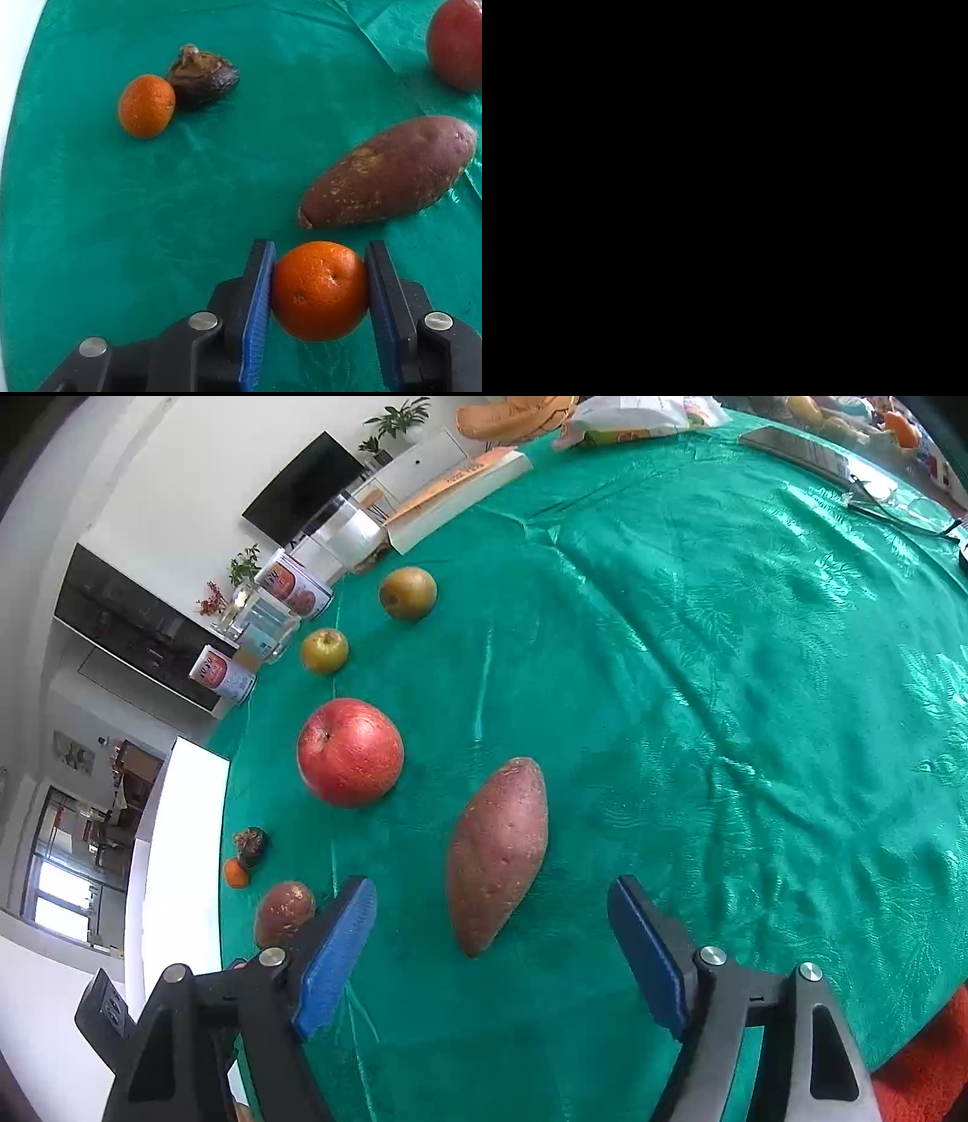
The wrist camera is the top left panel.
Q: how far away is the large sweet potato @ <391, 172> from the camera in this shot
A: about 13.8 cm
Q: Do you think pixel <31, 275> or the dark shrivelled fruit @ <201, 71> is closer to the camera?
A: pixel <31, 275>
Q: Determine the distance from the green tablecloth @ <141, 209> to the dark shrivelled fruit @ <201, 71>.
A: about 7.6 cm
Q: For this image, determine the depth of the red apple @ <472, 44>.
A: about 17.5 cm
Q: Estimate how far from the lens the green tablecloth @ <141, 209> is.
A: about 16.8 cm
